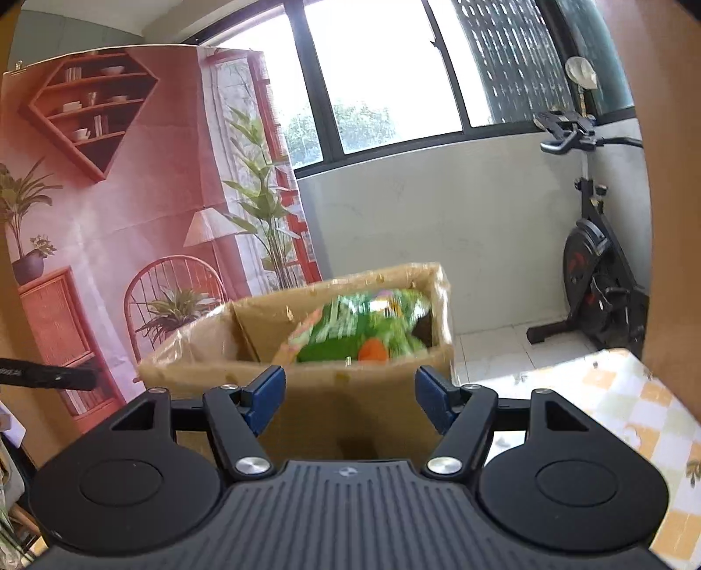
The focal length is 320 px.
### how far past the exercise bike near (600, 262) is point (354, 134), depth-wise
about 32.0 in

### Checking: how far is point (493, 228) from my camera right now?
about 61.9 in

### Along the viewing direction, how far away is point (342, 191)?
about 67.4 in

### depth from camera for point (224, 395)
about 3.4 in

### Can you tell how far point (146, 221) is from the camera?
about 39.6 in

### How far back from the lens is point (184, 232)?
about 44.7 in

### Estimate the distance that separates the exercise bike near (600, 262) and point (163, 108).
about 73.2 in

